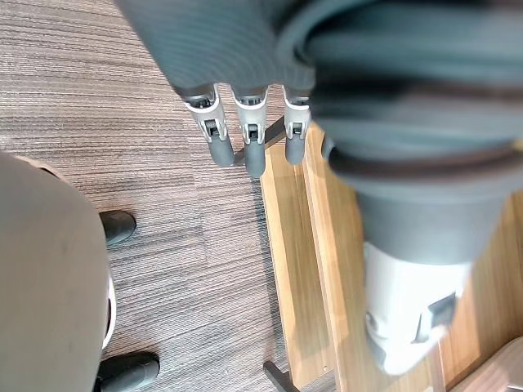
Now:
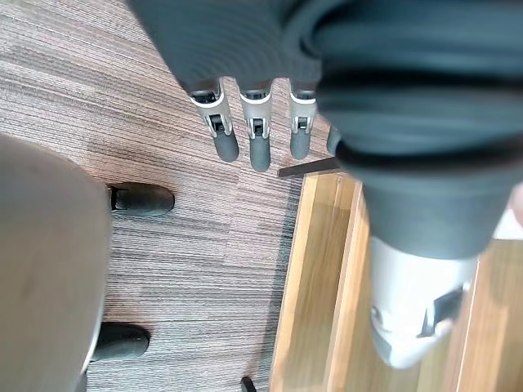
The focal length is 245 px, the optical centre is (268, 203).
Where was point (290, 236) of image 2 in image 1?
[265, 218]
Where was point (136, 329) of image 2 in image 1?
[142, 356]
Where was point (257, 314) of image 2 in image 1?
[257, 300]
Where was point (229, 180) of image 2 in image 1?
[185, 183]
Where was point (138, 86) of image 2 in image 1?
[54, 118]
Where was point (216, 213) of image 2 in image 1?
[184, 219]
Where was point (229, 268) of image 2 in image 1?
[215, 267]
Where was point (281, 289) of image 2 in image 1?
[273, 270]
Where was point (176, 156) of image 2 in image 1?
[120, 176]
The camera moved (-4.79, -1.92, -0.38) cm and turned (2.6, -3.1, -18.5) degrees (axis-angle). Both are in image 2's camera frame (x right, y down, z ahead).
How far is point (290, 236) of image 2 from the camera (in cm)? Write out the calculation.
Same point in image 1: (265, 218)
Lens distortion: small
With the camera's turn undone = (265, 218) rotated by (-2.6, 3.1, 18.5) degrees = (272, 229)
Shift in x = 272 - 290 = -18 px
Pixels from centre = 272 - 268 = 4 px
Depth = (focal length · move right - pixels from centre · move ahead) / shift = (245 · (-4.79) - 4 · (-0.38)) / (-18) = (-1173.55 - (-1.52)) / (-18) = -1172.03 / (-18) = 65.1 cm
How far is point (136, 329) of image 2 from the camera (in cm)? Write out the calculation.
Same point in image 1: (142, 356)
Lens distortion: small
With the camera's turn undone = (142, 356) rotated by (-2.6, 3.1, 18.5) degrees = (112, 320)
Shift in x = 112 - 136 = -24 px
Pixels from centre = 112 - 268 = -156 px
Depth = (focal length · move right - pixels from centre · move ahead) / shift = (245 · (-4.79) - (-156) · (-0.38)) / (-24) = (-1173.55 - 59.28) / (-24) = -1232.83 / (-24) = 51.4 cm
